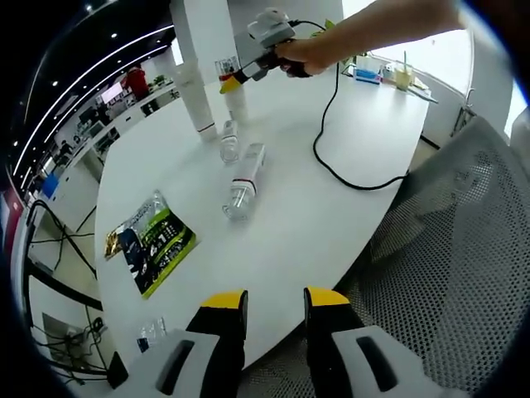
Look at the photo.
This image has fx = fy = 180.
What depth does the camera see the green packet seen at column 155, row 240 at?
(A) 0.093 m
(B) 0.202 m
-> B
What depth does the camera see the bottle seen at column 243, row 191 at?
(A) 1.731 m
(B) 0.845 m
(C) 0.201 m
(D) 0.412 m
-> C
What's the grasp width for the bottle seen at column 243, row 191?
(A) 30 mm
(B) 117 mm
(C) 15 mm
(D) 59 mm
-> A
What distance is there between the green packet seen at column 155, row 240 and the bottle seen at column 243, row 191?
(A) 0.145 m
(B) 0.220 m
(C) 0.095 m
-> A
